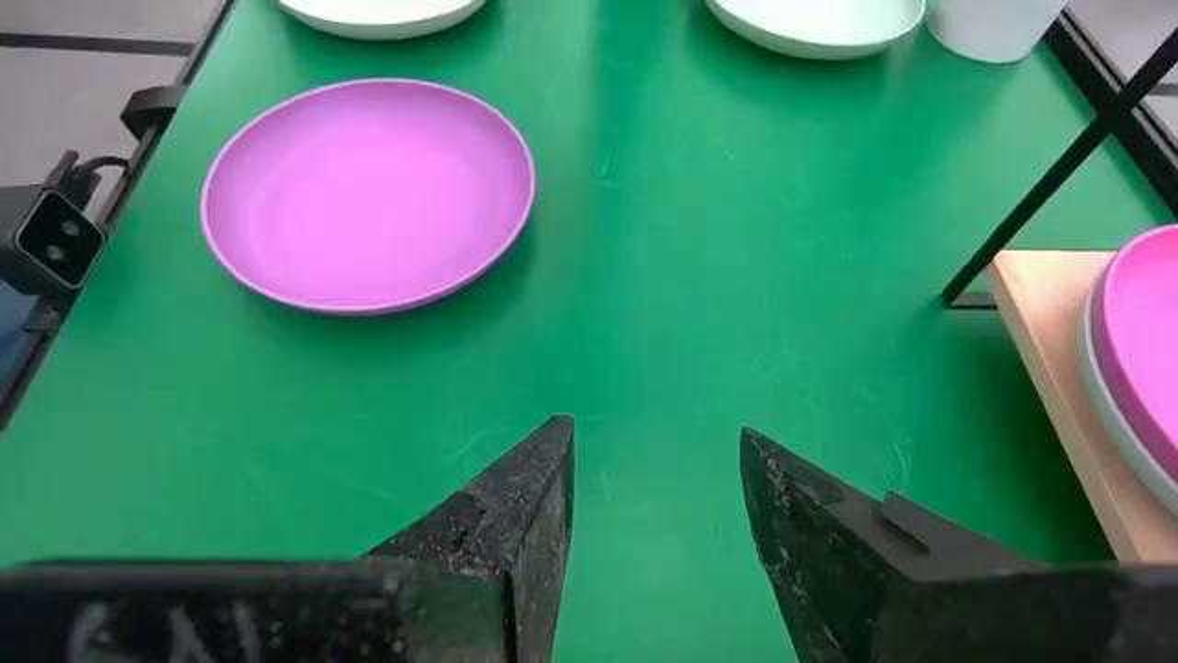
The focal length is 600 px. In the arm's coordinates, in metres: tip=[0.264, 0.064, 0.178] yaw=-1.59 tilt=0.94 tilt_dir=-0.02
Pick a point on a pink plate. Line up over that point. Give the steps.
Pink plate: at (1134, 312)
Going straight down, the gripper lands at: (614, 601)
Offset right in the picture ≈ 0.232 m
Offset up in the picture ≈ 0.109 m
Picture right, in the arm's axes = (cos(yaw), sin(yaw)) = (cos(-1.59), sin(-1.59)) = (-0.019, -1.000)
Picture up, in the arm's axes = (-sin(yaw), cos(yaw)) = (1.000, -0.019)
Move = offset right × picture right + offset up × picture up = 0.232 × (-0.019, -1.000) + 0.109 × (1.000, -0.019) = (0.105, -0.234) m
New position = tip + move = (0.264, 0.064) + (0.105, -0.234) = (0.369, -0.170) m
Distance to move = √(0.105² + (-0.234)²) = 0.256 m
Lined up to begin with (within 0.02 m)? 0.256 ≥ 0.02, so no
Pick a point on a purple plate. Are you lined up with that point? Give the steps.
Purple plate: at (365, 199)
Going straight down, the gripper lands at: (614, 601)
Offset right in the picture ≈ -0.153 m
Offset up in the picture ≈ 0.229 m
Picture right, in the arm's axes = (cos(yaw), sin(yaw)) = (cos(-1.59), sin(-1.59)) = (-0.019, -1.000)
Picture up, in the arm's axes = (-sin(yaw), cos(yaw)) = (1.000, -0.019)
Move = offset right × picture right + offset up × picture up = -0.153 × (-0.019, -1.000) + 0.229 × (1.000, -0.019) = (0.232, 0.149) m
New position = tip + move = (0.264, 0.064) + (0.232, 0.149) = (0.496, 0.213) m
Distance to move = √(0.232² + 0.149²) = 0.276 m
Lined up (within 0.02 m)? 0.276 ≥ 0.02, so no
